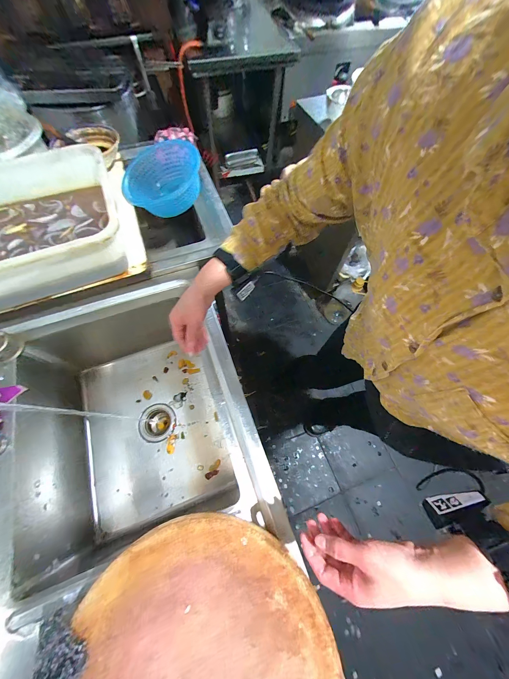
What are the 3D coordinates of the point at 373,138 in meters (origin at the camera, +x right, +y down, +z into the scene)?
(0.112, -0.191, 0.225)

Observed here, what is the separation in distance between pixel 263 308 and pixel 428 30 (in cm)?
133.7

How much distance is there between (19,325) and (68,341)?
0.339 ft

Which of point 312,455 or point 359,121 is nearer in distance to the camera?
point 359,121

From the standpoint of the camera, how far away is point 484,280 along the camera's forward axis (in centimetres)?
17.3

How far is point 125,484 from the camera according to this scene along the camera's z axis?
0.68 m

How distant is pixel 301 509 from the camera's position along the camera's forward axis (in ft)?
3.62

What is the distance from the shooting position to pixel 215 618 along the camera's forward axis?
1.197 feet

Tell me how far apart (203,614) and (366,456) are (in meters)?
1.05

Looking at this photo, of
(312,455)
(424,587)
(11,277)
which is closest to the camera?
(424,587)

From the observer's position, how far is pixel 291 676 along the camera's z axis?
342 mm

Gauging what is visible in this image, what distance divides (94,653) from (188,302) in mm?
549

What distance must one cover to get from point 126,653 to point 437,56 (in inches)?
29.68

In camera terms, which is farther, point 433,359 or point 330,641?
point 330,641

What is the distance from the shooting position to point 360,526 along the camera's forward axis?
1071 mm

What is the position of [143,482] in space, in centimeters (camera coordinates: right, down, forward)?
(-32.0, 41.2, 68.4)

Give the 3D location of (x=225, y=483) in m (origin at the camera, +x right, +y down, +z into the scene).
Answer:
(-0.083, 0.407, 0.672)

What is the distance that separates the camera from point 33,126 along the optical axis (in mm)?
707

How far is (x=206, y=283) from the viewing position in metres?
0.44

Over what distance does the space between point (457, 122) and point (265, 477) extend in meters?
0.55

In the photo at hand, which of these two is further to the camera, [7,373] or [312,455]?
[312,455]

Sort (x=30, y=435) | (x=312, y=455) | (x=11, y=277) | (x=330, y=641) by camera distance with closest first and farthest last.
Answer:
1. (x=330, y=641)
2. (x=11, y=277)
3. (x=30, y=435)
4. (x=312, y=455)

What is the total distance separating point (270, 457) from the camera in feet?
3.86
